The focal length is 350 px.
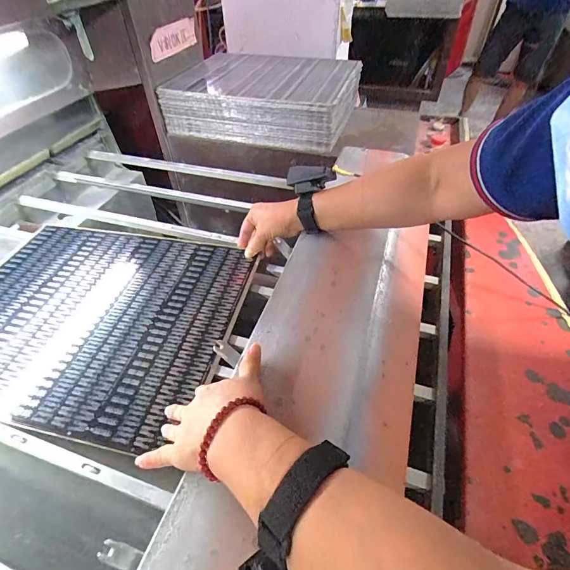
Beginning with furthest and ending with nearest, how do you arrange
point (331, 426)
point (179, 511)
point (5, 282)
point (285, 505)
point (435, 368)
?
point (5, 282)
point (435, 368)
point (331, 426)
point (179, 511)
point (285, 505)

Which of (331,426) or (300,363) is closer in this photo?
(331,426)

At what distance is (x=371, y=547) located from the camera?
17.4cm

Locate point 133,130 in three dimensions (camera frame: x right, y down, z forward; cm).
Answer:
(-44.7, -45.8, 104.9)

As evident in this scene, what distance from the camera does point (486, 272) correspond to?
557 millimetres

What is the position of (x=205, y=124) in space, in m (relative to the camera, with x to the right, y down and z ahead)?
(-0.200, -0.405, 0.894)

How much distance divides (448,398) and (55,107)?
1002 millimetres

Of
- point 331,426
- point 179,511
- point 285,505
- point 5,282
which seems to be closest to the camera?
point 285,505

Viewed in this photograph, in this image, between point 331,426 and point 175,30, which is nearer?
point 331,426

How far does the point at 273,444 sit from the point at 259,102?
764 millimetres

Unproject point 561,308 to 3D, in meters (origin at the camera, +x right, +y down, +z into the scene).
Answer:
(0.391, 0.034, 0.502)

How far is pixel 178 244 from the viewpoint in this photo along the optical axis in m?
0.623

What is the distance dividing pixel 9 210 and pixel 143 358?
1.947ft

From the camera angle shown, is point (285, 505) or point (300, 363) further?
point (300, 363)

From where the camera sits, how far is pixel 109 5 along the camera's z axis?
0.707 m

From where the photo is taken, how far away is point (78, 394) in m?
0.434

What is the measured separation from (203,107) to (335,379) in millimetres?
757

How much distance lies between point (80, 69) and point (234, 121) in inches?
13.47

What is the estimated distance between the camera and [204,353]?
46.7 centimetres

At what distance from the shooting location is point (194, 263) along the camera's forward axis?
588mm

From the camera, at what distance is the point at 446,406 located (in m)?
0.413

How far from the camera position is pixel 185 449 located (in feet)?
0.995

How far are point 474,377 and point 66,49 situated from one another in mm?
930
